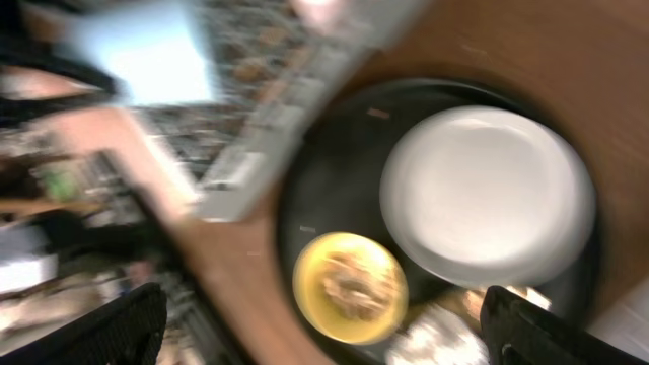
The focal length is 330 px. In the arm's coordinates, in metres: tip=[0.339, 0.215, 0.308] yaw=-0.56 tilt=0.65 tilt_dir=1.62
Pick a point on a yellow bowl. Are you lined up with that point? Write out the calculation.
Yellow bowl: pixel (352, 331)
Spot straight below the gripper: (429, 235)
Error right in the picture ≈ -0.083 m
Error up in the picture ≈ -0.110 m
Picture right, in the arm's axes = (cos(yaw), sin(yaw)) = (cos(-0.56), sin(-0.56)) = (0.847, -0.531)
Picture up, in the arm's axes = (-sin(yaw), cos(yaw)) = (0.531, 0.847)
Move = error right × picture right + error up × picture up = -0.083 × (0.847, -0.531) + (-0.110) × (0.531, 0.847) = (-0.129, -0.049) m
New position = tip + move = (0.339, 0.215) + (-0.129, -0.049) = (0.210, 0.166) m
Distance to move = √((-0.129)² + (-0.049)²) = 0.138 m
Lined up (within 0.02 m)? 0.138 ≥ 0.02, so no
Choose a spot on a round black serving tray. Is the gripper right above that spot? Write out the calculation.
Round black serving tray: pixel (330, 192)
Spot straight below the gripper: (429, 235)
Error right in the picture ≈ -0.122 m
Error up in the picture ≈ 0.052 m
Picture right, in the arm's axes = (cos(yaw), sin(yaw)) = (cos(-0.56), sin(-0.56)) = (0.847, -0.531)
Picture up, in the arm's axes = (-sin(yaw), cos(yaw)) = (0.531, 0.847)
Move = error right × picture right + error up × picture up = -0.122 × (0.847, -0.531) + 0.052 × (0.531, 0.847) = (-0.076, 0.109) m
New position = tip + move = (0.339, 0.215) + (-0.076, 0.109) = (0.263, 0.324) m
Distance to move = √((-0.076)² + 0.109²) = 0.133 m
Lined up (within 0.02 m)? 0.133 ≥ 0.02, so no
